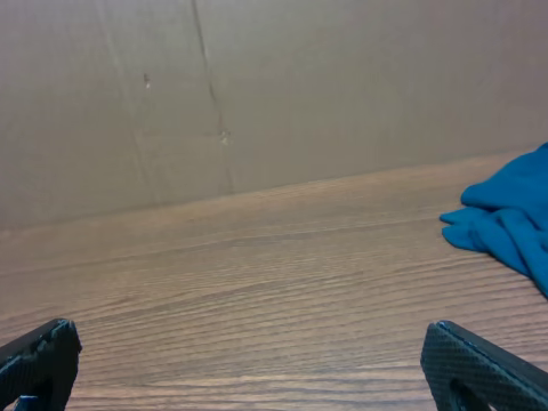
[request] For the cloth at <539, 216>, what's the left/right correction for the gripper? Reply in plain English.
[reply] To line the gripper up with the cloth at <539, 216>, it needs to move 0.300 meters to the right.
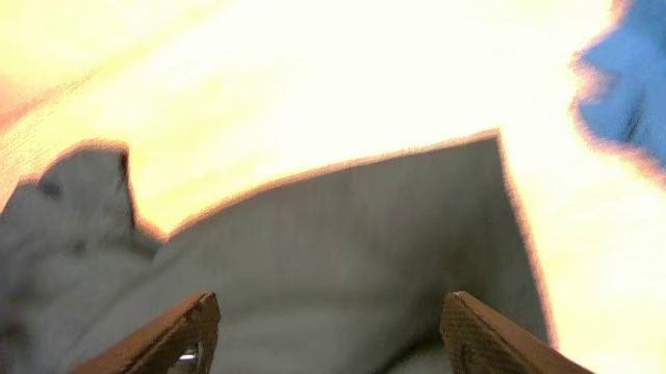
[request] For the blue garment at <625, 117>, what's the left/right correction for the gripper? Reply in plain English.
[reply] To line the gripper up with the blue garment at <625, 117>, it needs to move 0.192 meters to the right.
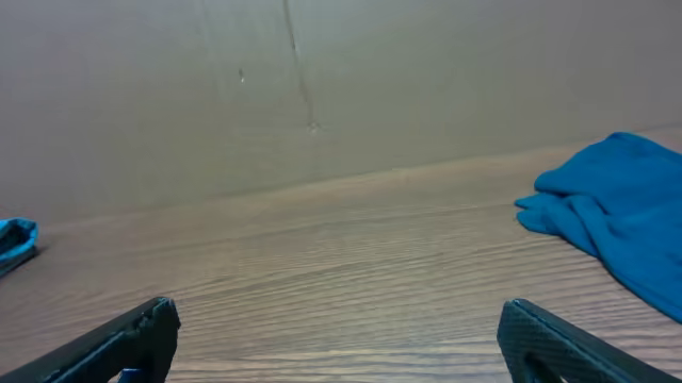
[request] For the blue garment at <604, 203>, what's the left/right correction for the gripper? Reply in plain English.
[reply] To line the gripper up with the blue garment at <604, 203>, it needs to move 0.295 meters to the right.
